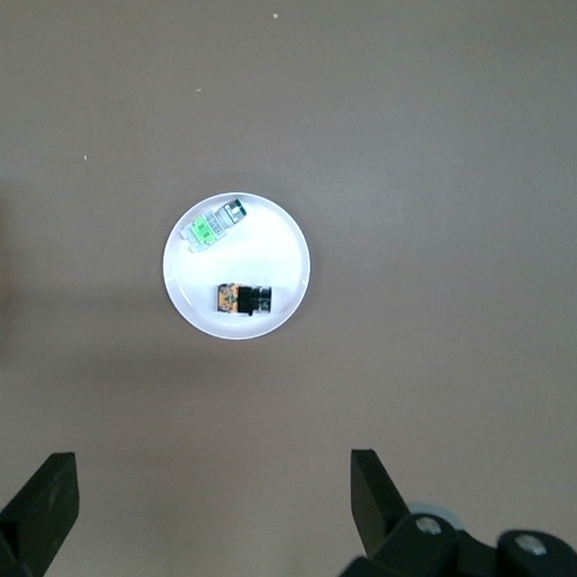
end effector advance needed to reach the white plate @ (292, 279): 43.6 cm
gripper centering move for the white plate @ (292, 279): right: 7.6 cm and up: 2.3 cm
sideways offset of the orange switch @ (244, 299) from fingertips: right: 1.5 cm
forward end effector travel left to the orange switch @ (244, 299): 42.0 cm
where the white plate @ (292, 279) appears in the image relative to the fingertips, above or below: above
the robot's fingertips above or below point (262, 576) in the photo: above
